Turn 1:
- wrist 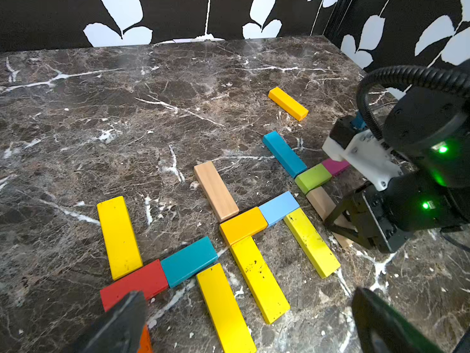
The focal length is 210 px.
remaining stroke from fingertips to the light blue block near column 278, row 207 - 20 centimeters
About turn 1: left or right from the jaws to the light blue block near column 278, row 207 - right
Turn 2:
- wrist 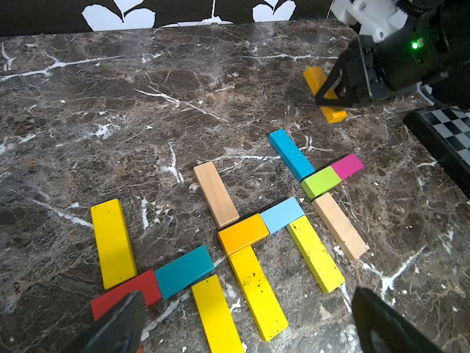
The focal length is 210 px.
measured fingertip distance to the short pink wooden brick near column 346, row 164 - 32 centimeters
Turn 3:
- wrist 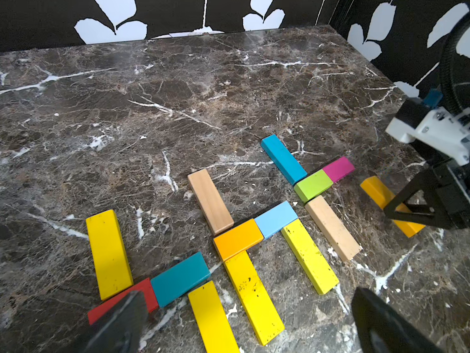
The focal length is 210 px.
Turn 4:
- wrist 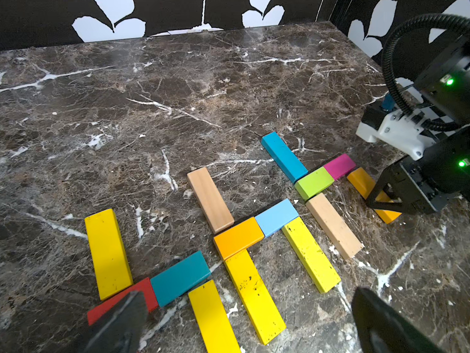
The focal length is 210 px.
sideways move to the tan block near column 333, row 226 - 13 centimeters to the right
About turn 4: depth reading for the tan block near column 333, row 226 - 31 centimeters
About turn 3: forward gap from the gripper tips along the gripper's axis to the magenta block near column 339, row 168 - 27 centimeters
